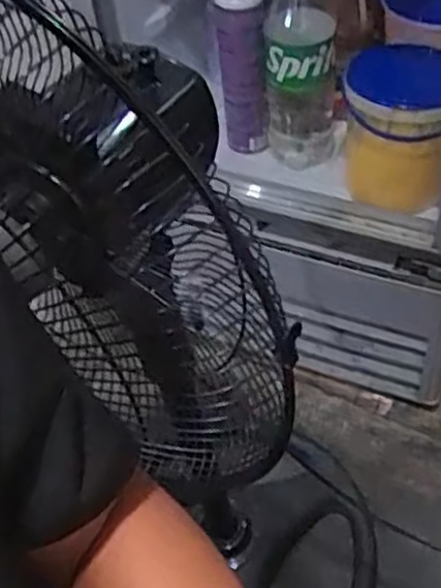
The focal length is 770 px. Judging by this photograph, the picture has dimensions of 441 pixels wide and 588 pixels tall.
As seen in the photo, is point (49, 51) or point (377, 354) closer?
point (49, 51)

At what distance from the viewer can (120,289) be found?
532 millimetres

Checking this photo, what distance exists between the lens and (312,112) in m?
1.081

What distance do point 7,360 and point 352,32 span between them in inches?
39.34

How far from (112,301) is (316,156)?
2.299 ft

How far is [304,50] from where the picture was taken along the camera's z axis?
98.5cm

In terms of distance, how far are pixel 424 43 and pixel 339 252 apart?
0.307 metres

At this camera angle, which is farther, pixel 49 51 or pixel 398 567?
pixel 398 567

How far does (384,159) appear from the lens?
39.02 inches

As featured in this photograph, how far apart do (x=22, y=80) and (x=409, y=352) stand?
810 millimetres

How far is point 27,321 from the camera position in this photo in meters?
0.289

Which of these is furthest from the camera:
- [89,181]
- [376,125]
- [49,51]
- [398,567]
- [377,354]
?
[377,354]

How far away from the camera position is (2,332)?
0.909 feet

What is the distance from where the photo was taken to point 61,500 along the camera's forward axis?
30.0 cm

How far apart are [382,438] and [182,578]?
3.041 feet

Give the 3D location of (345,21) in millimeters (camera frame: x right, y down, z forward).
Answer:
(185, -403, 1135)

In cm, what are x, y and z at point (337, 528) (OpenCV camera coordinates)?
(16.5, 33.2, 108.8)

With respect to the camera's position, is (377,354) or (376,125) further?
(377,354)

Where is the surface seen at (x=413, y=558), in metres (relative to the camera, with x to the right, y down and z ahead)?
(0.260, 0.356, 1.030)

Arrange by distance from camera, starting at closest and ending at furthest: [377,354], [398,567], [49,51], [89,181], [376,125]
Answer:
[49,51], [89,181], [376,125], [398,567], [377,354]

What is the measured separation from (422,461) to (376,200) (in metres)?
0.413

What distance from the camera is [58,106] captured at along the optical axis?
0.450 m

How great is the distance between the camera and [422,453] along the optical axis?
1.184 metres
